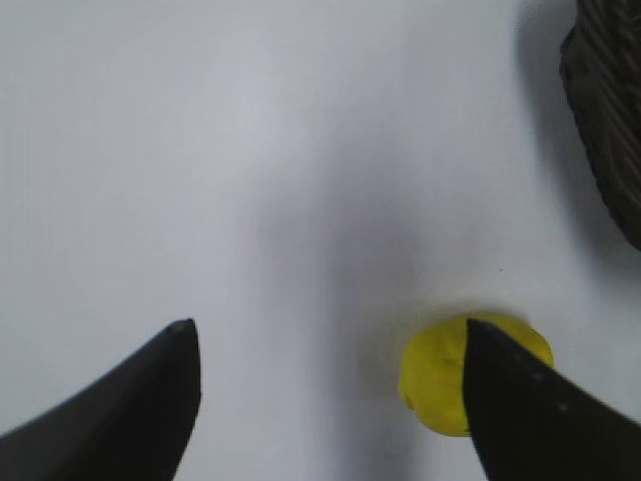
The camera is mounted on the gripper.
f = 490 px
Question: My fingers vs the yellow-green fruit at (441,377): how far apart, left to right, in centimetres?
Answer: right: 6.0 cm

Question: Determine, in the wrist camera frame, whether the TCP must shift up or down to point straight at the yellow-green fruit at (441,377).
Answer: down

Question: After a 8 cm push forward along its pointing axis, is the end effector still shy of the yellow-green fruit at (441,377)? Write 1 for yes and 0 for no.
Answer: 1

